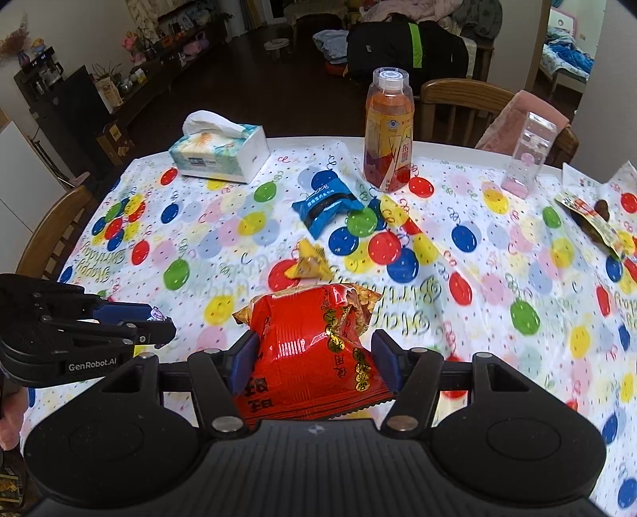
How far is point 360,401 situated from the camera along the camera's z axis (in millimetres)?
118

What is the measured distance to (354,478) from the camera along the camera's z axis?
42 mm

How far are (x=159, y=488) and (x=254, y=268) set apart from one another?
0.365 metres

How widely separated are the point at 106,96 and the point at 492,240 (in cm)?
273.7

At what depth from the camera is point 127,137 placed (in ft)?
6.261

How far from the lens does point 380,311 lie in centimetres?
34.1

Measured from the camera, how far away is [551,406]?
0.049m

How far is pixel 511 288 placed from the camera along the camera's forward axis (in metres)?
0.328

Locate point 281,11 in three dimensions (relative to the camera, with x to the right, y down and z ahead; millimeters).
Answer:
(-525, -3905, 3319)

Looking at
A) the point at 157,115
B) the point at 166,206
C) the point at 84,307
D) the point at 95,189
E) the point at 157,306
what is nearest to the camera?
the point at 84,307

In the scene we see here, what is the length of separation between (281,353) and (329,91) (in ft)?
7.324

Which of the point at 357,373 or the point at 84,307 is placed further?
the point at 84,307

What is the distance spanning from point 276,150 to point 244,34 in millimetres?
4417

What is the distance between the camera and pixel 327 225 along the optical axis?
0.414 m

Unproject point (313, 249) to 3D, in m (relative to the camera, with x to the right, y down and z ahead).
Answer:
(-0.003, -0.018, 0.348)

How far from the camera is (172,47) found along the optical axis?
91.28 inches

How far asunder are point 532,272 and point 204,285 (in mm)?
458

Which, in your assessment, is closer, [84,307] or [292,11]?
[84,307]

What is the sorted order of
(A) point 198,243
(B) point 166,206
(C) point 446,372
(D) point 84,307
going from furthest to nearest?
1. (B) point 166,206
2. (A) point 198,243
3. (D) point 84,307
4. (C) point 446,372

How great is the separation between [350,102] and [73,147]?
2.114 m

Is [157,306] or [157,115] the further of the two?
[157,115]

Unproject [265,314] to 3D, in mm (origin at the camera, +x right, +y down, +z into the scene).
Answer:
(-24, 23, 138)

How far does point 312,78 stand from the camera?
6.850ft
